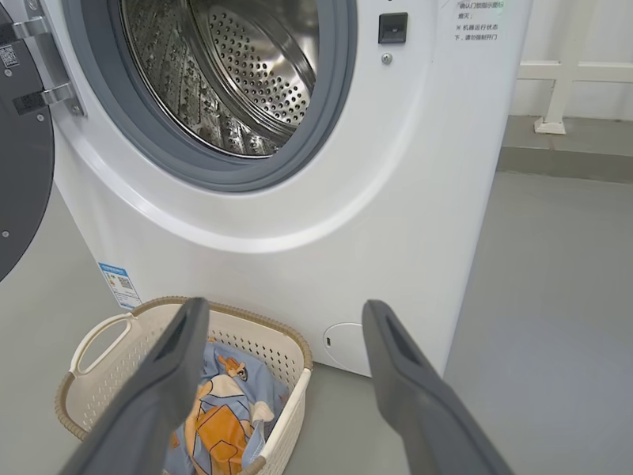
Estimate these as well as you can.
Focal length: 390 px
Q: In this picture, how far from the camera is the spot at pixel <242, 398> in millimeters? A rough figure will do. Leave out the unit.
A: 447
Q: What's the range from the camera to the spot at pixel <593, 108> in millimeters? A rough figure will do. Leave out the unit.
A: 1088
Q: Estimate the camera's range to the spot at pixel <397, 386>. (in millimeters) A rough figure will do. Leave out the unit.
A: 78
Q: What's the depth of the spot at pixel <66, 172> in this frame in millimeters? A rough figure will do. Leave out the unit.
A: 516
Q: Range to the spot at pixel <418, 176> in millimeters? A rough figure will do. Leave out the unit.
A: 348
